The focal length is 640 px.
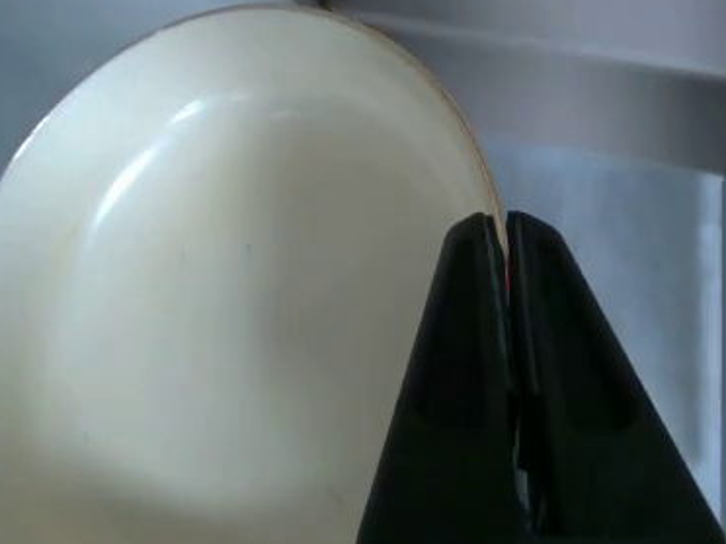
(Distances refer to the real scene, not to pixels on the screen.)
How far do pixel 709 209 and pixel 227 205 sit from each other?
2.480ft

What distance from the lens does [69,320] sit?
18.3 centimetres

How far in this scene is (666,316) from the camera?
2.538 ft

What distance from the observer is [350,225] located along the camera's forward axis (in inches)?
6.29

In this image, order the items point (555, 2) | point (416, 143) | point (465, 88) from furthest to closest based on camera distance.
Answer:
point (465, 88) > point (555, 2) > point (416, 143)

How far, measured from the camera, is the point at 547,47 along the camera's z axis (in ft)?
1.513

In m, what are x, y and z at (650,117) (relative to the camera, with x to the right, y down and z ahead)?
(0.323, -0.173, 0.673)

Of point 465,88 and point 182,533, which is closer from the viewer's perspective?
point 182,533

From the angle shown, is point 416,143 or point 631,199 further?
point 631,199

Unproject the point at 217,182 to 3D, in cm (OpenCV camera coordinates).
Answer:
(-3.8, -2.4, 17.7)

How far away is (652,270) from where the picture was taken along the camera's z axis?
2.563ft

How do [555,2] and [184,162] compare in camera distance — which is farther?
[555,2]

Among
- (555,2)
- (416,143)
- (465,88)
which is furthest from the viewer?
(465,88)

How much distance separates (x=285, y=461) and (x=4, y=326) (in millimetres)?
80

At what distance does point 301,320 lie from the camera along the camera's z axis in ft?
0.542

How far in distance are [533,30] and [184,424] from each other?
0.406m

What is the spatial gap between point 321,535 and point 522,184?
2.461 feet

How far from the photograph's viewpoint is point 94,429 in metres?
0.176

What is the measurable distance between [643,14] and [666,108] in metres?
0.266

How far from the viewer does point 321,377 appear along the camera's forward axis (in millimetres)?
161

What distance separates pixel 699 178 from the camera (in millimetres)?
757

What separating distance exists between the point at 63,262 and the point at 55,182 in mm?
22

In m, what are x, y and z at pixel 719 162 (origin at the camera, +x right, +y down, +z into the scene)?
(0.391, -0.120, 0.649)
